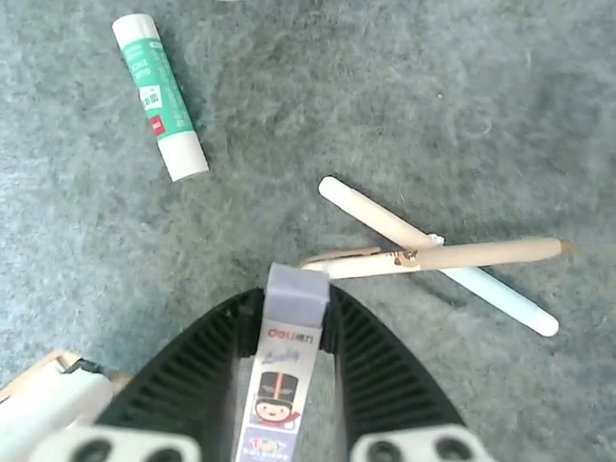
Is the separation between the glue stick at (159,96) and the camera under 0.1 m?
no
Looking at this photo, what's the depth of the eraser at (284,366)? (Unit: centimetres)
12.7 cm
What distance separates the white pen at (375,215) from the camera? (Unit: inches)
8.7 in
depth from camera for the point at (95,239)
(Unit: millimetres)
249 mm
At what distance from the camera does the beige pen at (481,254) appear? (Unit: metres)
0.218 m
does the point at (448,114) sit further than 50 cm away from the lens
no
